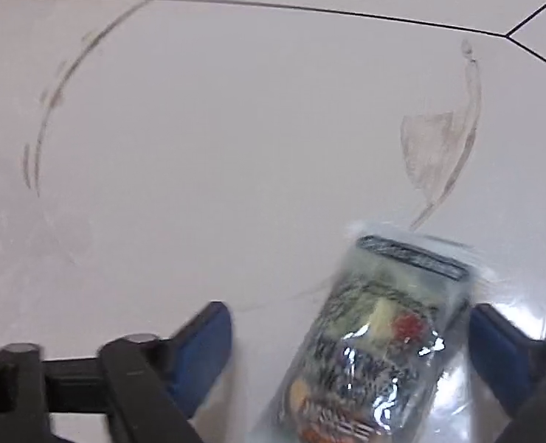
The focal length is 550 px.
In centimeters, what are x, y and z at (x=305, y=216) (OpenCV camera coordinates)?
(1.2, -0.2, 20.2)

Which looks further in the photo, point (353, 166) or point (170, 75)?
point (170, 75)

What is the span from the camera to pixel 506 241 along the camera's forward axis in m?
0.18

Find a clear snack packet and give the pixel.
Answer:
(378, 347)

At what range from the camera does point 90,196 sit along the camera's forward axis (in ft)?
0.76

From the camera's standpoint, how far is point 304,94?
233 millimetres

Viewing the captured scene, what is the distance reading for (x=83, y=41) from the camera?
29.6cm

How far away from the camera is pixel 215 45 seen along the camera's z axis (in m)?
0.27

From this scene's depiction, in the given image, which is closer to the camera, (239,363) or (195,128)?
(239,363)

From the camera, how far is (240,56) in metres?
0.26

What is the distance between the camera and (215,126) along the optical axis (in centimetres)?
23.6

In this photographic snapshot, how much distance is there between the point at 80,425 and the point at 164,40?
7.64 inches

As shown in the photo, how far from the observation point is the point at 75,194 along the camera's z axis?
235 mm

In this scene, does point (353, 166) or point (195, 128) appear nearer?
point (353, 166)

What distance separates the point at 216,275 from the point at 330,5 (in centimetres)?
15.1

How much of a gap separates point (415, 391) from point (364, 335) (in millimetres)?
22

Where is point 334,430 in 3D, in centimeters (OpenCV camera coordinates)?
(1.5, 5.6, 13.9)
